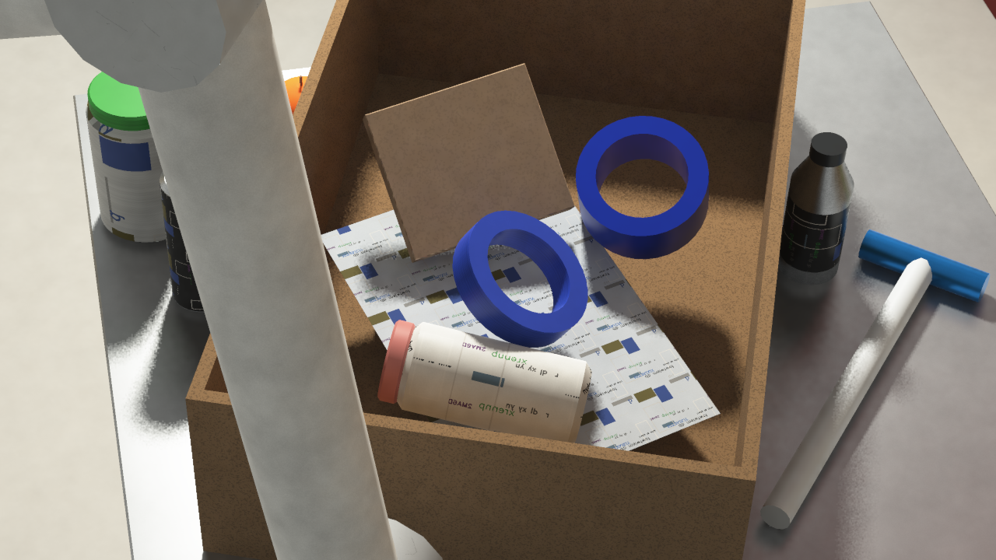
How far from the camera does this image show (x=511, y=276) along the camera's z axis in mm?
1700

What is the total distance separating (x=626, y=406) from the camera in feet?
5.327

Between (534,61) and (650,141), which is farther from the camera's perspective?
(534,61)

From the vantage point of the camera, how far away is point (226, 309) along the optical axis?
1.135m

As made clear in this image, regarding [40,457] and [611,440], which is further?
[40,457]

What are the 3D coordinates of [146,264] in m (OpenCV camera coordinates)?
(-0.304, -0.014, 1.791)

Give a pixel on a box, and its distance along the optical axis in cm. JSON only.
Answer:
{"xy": [467, 159], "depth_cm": 169.1}

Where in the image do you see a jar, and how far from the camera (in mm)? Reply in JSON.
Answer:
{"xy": [484, 382], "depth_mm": 1546}

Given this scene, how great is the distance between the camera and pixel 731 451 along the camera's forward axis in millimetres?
1650

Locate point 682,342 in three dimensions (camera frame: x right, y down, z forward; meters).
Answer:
(0.155, 0.052, 1.736)

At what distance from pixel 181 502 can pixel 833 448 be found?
0.514 m

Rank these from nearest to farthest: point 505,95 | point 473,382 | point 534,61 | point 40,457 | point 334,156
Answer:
point 473,382 → point 505,95 → point 334,156 → point 534,61 → point 40,457

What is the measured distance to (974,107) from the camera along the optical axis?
11.297 ft

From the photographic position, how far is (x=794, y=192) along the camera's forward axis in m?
1.742

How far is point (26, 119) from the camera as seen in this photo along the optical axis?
335.7cm

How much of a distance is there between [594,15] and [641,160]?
139 mm

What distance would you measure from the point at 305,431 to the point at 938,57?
2542 mm

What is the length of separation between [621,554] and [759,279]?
10.67 inches

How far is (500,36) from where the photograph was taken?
1929 mm
